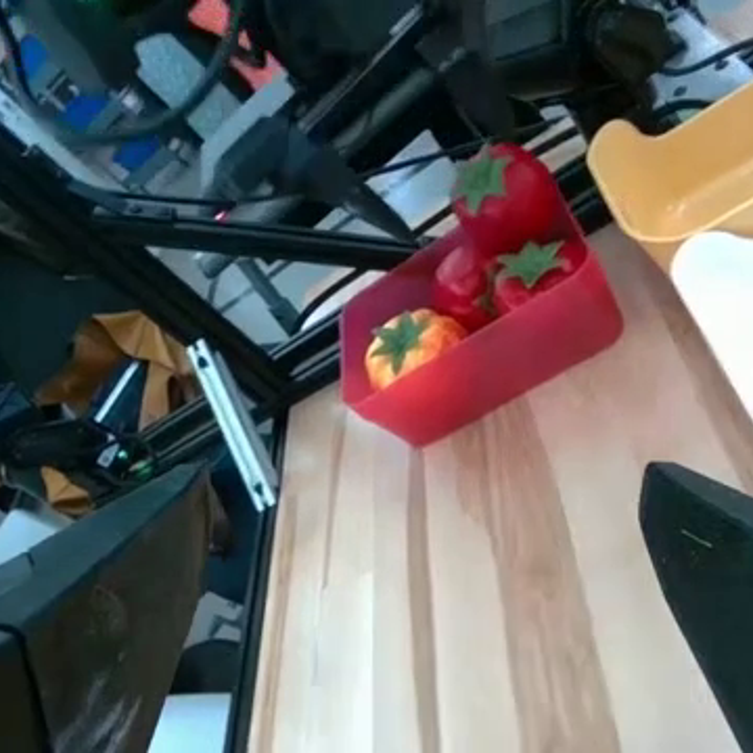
Is the red pepper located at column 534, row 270 currently positioned right of the claw?
A) No
B) Yes
Answer:
B) Yes
What's the horizontal direction, as seen in this image, that the red tomato located at column 461, row 291 should be moved to line up with the gripper?
A) left
B) right
Answer:
A) left
For the red pepper located at column 534, row 270 to reach the location of the red basket located at column 561, row 327, what distances along the camera's left/right, up/down and forward/back are needed?
A) 1.6 cm to the right, 3.5 cm up, 0.2 cm back
B) 1.6 cm to the right, 3.5 cm down, 0.2 cm back
Answer:
B) 1.6 cm to the right, 3.5 cm down, 0.2 cm back
